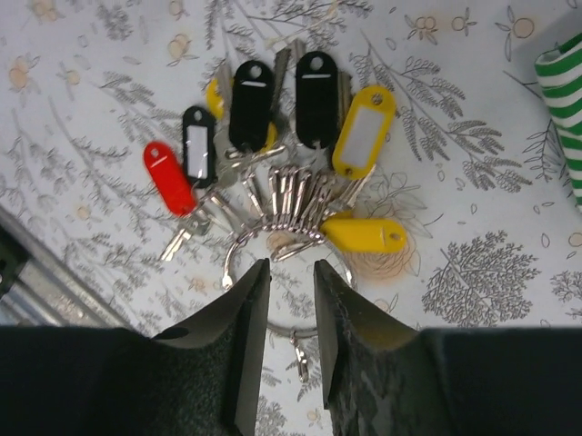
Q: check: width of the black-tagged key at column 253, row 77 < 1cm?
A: No.
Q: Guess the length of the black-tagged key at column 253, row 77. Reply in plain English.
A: Along its longest axis, the black-tagged key at column 253, row 77 measures 5cm.
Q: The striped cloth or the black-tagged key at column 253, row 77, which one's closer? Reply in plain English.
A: Of the black-tagged key at column 253, row 77 and the striped cloth, nearest the camera position is the striped cloth.
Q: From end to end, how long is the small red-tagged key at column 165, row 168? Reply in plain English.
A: The overall length of the small red-tagged key at column 165, row 168 works out to 5cm.
